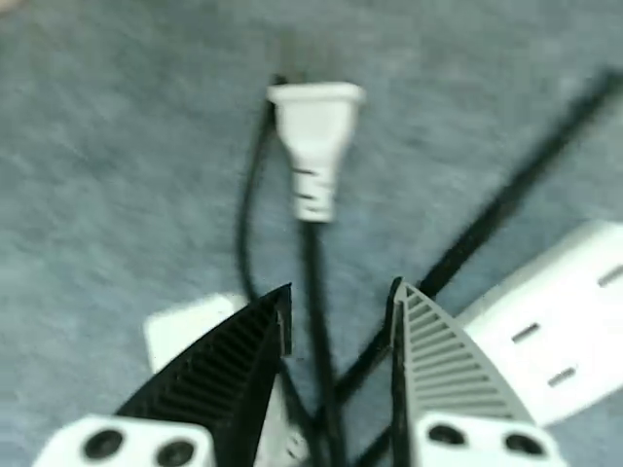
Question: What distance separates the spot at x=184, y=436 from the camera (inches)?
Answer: 2.9 inches

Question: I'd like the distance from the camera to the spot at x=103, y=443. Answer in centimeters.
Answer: 7.4 centimeters

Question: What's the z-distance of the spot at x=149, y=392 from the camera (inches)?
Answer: 3.4 inches

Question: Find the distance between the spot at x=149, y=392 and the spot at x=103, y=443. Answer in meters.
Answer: 0.014 meters

